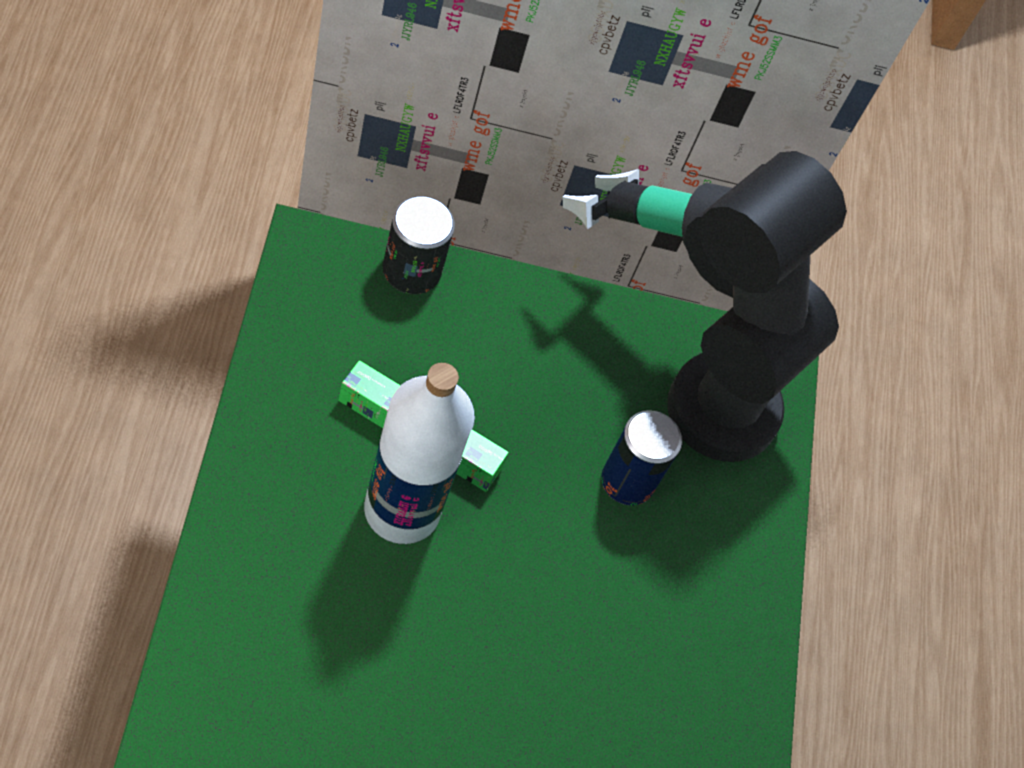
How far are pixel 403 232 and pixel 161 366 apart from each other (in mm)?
818

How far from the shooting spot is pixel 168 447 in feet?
8.229

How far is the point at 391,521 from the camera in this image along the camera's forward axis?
1.779 m

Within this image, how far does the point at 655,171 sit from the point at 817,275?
681 mm

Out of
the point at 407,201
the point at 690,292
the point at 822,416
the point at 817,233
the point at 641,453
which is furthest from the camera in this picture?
the point at 822,416

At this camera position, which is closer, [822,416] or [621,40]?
[621,40]

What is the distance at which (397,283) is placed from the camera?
6.464 ft

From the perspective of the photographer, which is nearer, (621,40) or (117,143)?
(621,40)

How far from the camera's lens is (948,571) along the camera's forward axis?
8.729 ft

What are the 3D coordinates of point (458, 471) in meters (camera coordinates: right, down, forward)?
(-0.062, 0.101, 1.871)

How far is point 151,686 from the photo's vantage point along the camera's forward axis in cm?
169.2

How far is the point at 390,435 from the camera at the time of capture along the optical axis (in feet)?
5.398

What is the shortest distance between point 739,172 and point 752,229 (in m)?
0.673

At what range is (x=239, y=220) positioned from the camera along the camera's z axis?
2734mm

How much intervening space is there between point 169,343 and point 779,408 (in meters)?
1.084

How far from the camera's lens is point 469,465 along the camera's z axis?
6.058ft

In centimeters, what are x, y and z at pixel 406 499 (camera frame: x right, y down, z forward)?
(-11.2, 12.3, 172.4)
